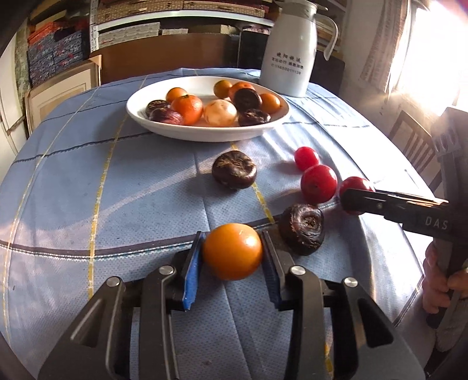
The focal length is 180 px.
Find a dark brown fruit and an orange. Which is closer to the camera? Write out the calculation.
Dark brown fruit: pixel (234, 169), depth: about 15.8 cm
Orange: pixel (231, 250), depth: about 9.4 cm
Depths: 9.4 < 15.8
Closer: orange
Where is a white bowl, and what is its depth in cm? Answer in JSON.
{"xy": [200, 86], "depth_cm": 32.7}
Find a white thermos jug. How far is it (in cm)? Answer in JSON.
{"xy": [291, 44], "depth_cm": 31.3}
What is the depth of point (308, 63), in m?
0.348
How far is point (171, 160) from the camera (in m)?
0.191
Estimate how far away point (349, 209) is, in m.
0.140
